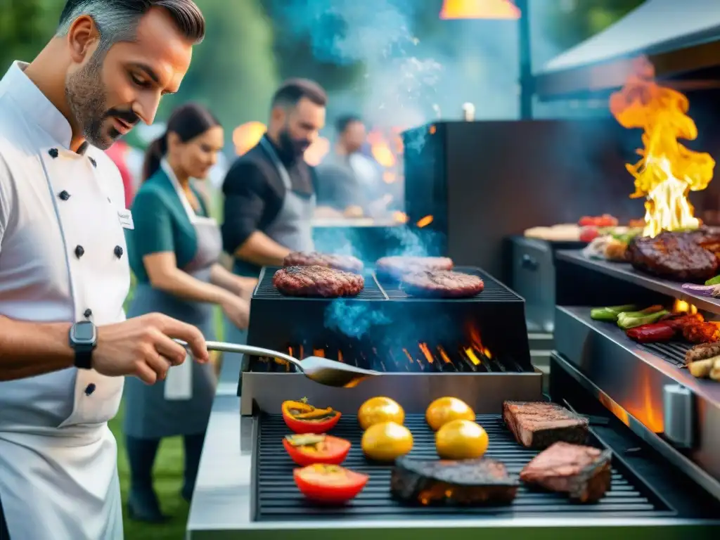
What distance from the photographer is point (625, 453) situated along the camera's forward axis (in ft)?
6.33

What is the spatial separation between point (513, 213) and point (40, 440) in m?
2.79

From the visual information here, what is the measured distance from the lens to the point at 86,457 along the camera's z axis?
205 centimetres

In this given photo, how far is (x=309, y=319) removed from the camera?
91.4 inches

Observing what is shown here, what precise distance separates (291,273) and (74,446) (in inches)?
31.8

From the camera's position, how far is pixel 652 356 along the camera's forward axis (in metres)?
2.03

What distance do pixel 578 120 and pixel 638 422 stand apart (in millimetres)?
2480

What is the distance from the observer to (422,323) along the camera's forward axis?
231cm

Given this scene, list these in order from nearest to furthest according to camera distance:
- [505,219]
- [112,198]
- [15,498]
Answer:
[15,498]
[112,198]
[505,219]

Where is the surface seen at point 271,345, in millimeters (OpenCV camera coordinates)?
(-256, 219, 2328)

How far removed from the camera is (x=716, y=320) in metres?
2.39

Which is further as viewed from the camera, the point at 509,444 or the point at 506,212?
the point at 506,212

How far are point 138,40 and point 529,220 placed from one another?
2712 millimetres

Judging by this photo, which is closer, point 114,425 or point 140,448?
point 140,448

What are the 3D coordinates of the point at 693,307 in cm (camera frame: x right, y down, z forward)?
(107, 12, 257)

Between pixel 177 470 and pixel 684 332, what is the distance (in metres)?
4.01

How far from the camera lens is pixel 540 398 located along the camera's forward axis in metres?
2.09

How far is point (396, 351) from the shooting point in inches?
94.3

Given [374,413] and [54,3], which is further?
[54,3]

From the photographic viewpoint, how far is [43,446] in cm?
193

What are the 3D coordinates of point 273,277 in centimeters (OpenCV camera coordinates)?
(-30, 3, 280)

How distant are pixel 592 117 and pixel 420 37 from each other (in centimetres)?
907

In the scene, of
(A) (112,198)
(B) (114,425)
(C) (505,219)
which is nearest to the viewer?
(A) (112,198)
